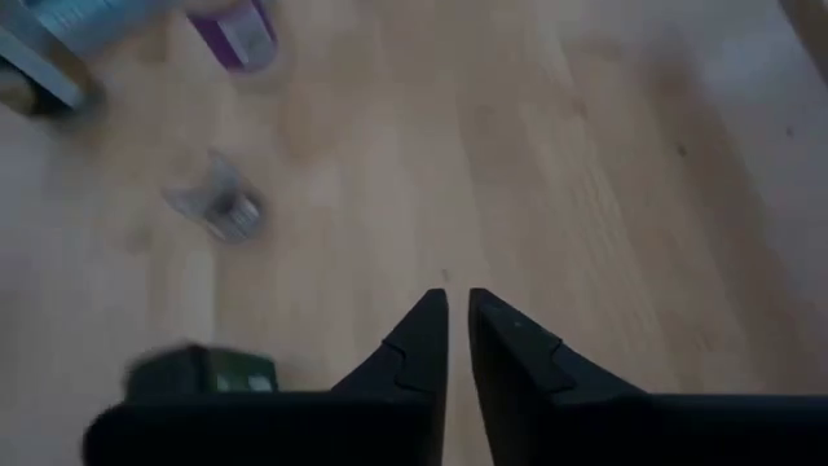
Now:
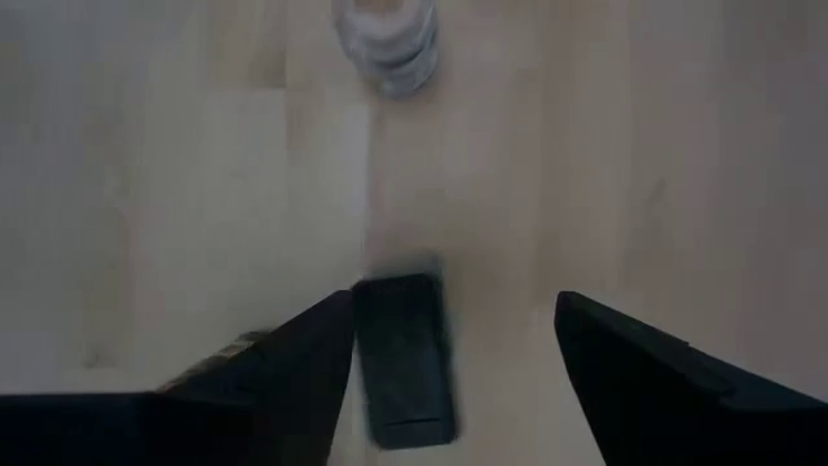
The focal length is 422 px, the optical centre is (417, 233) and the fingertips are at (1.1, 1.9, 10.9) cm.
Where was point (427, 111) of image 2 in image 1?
[259, 248]
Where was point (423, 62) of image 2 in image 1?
[242, 211]
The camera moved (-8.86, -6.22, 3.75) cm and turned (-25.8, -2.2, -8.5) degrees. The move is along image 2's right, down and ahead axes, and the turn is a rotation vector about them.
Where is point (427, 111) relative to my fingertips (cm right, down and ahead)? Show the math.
In image 1: (259, 248)
Lens distortion: small
Corrected for the turn = (259, 248) rotated by (25.8, 2.2, 8.5) degrees = (277, 23)
Disparity in x = 277 - 427 = -150 px
Pixels from centre = 277 - 417 = -140 px
Depth = (focal length · move right - pixels from centre · move ahead) / disparity = (422 · (-8.86) - (-140) · 3.75) / (-150) = (-3738.92 - (-525)) / (-150) = -3213.92 / (-150) = 21.4 cm
Right of the camera = (x - centre x) · depth / focal length = (427 - 417) · 21.4 / 422 = 0.5 cm
Down from the camera = (y - centre y) · depth / focal length = (111 - 233) · 21.4 / 422 = -6.2 cm
Offset = (right, down, depth) - fingertips = (0.5, -6.2, 21.4) - (1.1, 1.9, 10.9) = (-0.6, -8.1, 10.5) cm
If I closed now, would that point be between the fingertips? no
